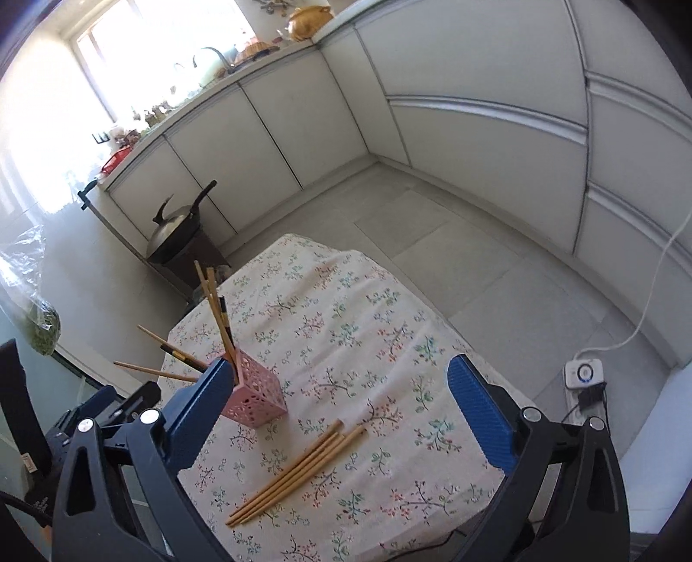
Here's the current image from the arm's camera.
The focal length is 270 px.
In terms of distance to the camera, between the point at (241,322) and the point at (242,390) the larger belongs to the point at (241,322).
Relative to the camera, the point at (289,94) sits at a depth of 98.6 cm.
From the viewpoint of this photo, the point at (523,152) is 45.9 cm away.
From the camera's viewpoint, the closer of the point at (499,306) and the point at (211,166) is the point at (499,306).
The depth of the point at (185,218) is 88.1 cm.
The actual distance between the point at (211,166) and the point at (289,94) is close to 48.8 cm.
Measured in 3D, the distance from the point at (241,322) to the point at (185,218) is 64.8 cm.
